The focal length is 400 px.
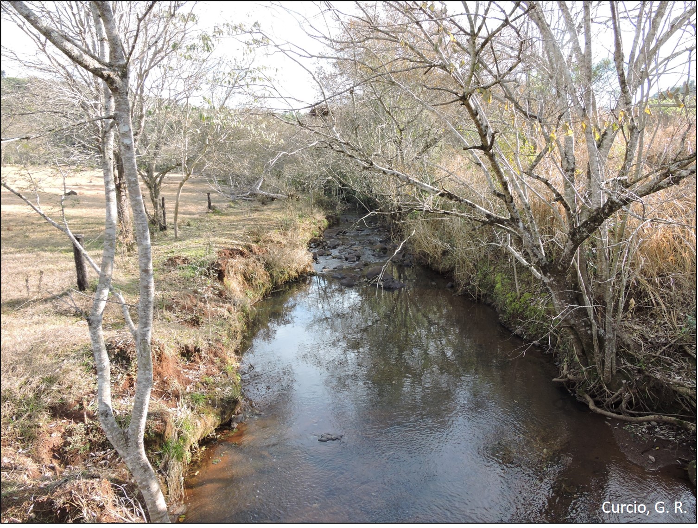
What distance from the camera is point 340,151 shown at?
4.96 m

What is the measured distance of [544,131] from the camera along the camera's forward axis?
4574 mm

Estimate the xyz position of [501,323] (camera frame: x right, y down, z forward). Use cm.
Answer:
(328, 128, 871)

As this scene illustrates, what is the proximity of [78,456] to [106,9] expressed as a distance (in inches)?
157

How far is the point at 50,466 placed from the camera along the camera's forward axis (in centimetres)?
378

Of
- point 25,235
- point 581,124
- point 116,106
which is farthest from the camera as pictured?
point 25,235

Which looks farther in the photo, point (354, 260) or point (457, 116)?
point (354, 260)

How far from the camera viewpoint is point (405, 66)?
10.3 meters

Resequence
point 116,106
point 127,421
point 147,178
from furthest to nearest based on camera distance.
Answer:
point 147,178 > point 127,421 > point 116,106

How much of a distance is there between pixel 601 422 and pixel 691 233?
285 cm

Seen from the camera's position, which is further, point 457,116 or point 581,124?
point 457,116

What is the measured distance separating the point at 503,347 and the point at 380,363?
2457mm

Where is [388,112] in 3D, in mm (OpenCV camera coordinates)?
(610, -2336, 6227)

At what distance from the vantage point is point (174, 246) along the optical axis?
10430 mm

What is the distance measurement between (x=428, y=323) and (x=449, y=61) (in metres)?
6.12

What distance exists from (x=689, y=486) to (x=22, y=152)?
10261 millimetres

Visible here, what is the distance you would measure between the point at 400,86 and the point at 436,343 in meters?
5.22

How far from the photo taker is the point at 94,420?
4.27 meters

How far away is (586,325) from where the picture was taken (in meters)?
5.75

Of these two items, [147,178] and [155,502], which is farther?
[147,178]

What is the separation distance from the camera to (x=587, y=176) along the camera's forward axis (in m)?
5.32

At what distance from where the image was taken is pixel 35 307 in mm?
5875

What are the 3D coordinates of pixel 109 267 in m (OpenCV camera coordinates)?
(-2.04, 0.03, 3.44)
